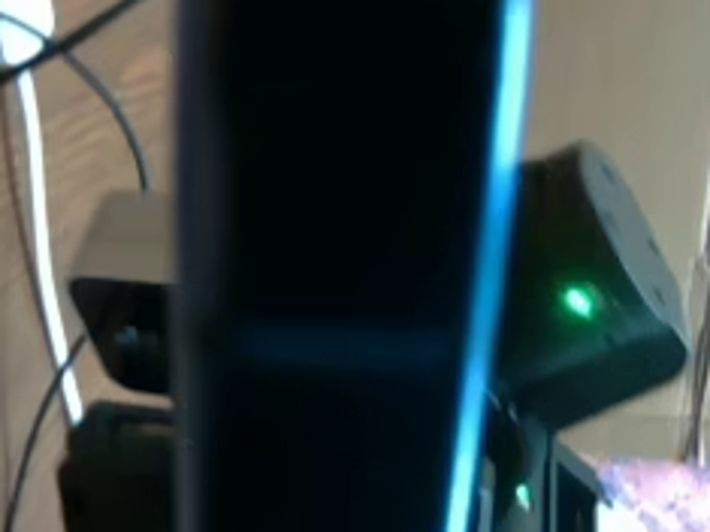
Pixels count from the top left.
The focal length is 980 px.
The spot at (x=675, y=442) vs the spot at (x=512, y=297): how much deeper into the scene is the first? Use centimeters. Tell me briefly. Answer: Around 75.1 cm deeper.
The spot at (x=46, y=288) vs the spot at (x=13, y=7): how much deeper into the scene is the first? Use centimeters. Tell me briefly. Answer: Around 8.4 cm deeper.
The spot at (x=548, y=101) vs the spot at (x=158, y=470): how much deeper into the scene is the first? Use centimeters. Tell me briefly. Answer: Around 68.8 cm deeper.
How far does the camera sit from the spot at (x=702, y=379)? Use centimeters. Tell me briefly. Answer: Estimated at 98.1 cm.
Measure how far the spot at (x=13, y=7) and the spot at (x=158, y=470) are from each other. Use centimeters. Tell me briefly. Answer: Estimated: 33.5 cm.
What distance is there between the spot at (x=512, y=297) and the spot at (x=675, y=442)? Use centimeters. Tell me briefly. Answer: Around 82.0 cm, point to point.
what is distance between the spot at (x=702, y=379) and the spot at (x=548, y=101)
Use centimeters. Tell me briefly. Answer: Somewhere around 31.5 cm.
